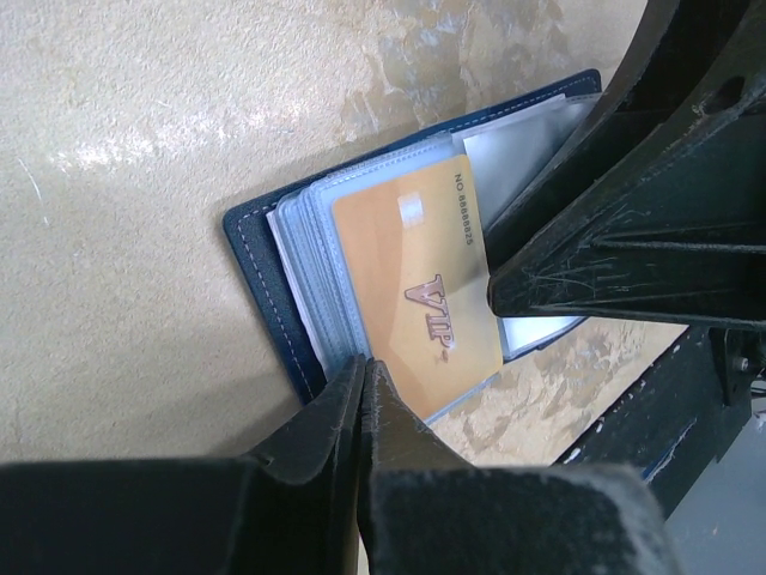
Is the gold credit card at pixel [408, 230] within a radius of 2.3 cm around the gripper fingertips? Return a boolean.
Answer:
false
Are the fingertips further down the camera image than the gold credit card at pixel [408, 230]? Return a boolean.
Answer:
true
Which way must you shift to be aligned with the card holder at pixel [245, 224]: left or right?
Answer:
left
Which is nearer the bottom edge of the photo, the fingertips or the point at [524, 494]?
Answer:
the point at [524, 494]
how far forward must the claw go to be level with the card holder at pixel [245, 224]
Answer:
about 21 mm
